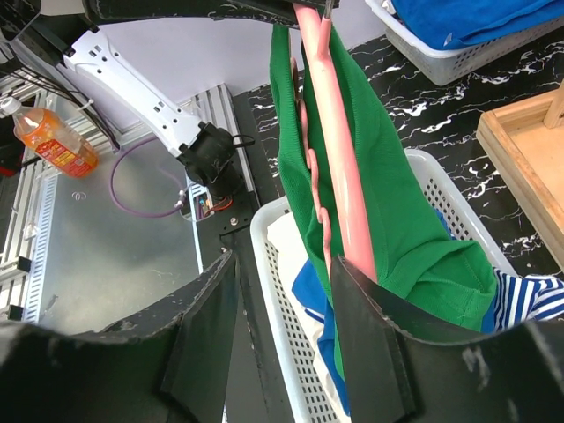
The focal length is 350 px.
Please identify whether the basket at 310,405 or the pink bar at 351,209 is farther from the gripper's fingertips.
the basket
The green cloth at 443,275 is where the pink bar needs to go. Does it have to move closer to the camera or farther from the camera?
farther
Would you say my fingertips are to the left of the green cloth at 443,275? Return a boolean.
true
